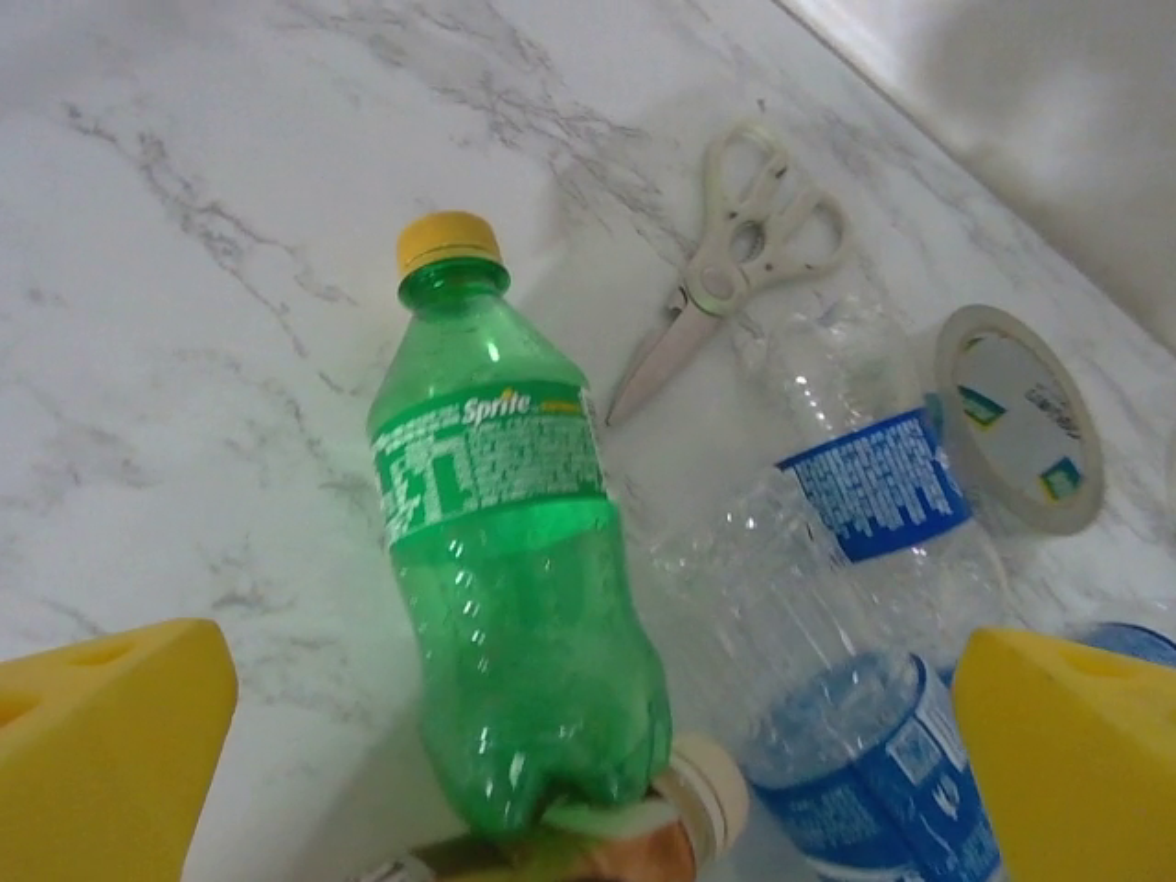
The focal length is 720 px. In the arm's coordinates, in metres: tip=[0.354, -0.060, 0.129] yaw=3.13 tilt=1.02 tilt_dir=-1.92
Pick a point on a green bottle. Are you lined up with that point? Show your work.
Green bottle: pixel (544, 680)
Going straight down, the gripper lands at: (383, 707)
Offset right in the image ≈ 0.023 m
Offset up in the image ≈ 0.004 m
Image right, in the arm's axes = (cos(yaw), sin(yaw)) = (cos(3.13), sin(3.13)) = (-1.000, 0.012)
Image up, in the arm's axes = (-sin(yaw), cos(yaw)) = (-0.012, -1.000)
Move = offset right * image right + offset up * image up = 0.023 * (-1.000, 0.012) + 0.004 * (-0.012, -1.000) = (-0.023, -0.004) m
Goal = tip + move = (0.354, -0.060) + (-0.023, -0.004) = (0.331, -0.064) m
Length of the move = sqrt((-0.023)^2 + (-0.004)^2) = 0.023 m
Lined up (within 0.02 m)? 0.023 >= 0.02, so no
